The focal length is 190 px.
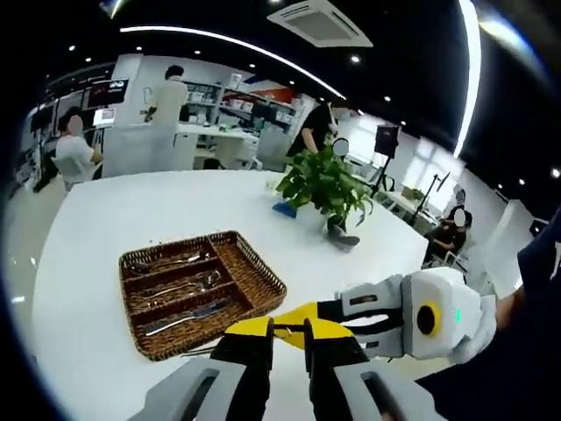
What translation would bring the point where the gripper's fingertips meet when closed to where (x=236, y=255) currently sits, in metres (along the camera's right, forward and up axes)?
(-0.076, 0.134, 0.007)

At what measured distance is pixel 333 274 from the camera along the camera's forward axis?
268 millimetres

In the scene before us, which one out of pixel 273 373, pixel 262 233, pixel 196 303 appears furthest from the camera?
pixel 262 233

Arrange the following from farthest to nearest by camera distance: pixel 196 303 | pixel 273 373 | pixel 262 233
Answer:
pixel 262 233 → pixel 196 303 → pixel 273 373

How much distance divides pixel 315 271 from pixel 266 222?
116 millimetres

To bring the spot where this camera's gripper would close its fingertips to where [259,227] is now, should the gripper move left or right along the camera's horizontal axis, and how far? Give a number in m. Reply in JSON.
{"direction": "left", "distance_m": 0.050}

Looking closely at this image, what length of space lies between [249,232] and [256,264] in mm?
65

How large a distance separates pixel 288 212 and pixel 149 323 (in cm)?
29.1

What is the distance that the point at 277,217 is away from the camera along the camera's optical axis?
1.074 ft

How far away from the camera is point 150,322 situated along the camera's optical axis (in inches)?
6.31

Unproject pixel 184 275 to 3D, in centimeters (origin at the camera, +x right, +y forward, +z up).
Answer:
(-14.6, 21.9, -6.9)

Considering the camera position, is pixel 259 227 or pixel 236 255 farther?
pixel 259 227

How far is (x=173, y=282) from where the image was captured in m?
0.210

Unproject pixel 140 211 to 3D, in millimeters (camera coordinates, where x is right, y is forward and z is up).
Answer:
(-295, 277, 27)

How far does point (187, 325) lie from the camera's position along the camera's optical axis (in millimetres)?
176

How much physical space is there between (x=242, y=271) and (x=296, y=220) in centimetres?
13.5

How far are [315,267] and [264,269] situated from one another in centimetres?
7.8

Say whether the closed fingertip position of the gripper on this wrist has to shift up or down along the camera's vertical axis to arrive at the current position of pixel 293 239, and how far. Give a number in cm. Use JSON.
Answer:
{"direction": "up", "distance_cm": 2.8}

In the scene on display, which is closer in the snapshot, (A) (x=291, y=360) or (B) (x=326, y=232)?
(A) (x=291, y=360)

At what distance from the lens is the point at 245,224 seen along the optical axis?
304 mm

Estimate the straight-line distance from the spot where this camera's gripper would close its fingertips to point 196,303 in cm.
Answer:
14.1

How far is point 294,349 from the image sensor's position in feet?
0.620

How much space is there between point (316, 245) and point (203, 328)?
8.24 inches

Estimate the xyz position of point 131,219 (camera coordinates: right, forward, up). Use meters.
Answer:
(-0.306, 0.260, 0.011)

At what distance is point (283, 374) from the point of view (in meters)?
0.165

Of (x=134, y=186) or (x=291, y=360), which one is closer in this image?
(x=291, y=360)

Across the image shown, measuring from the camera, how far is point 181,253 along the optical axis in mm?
240
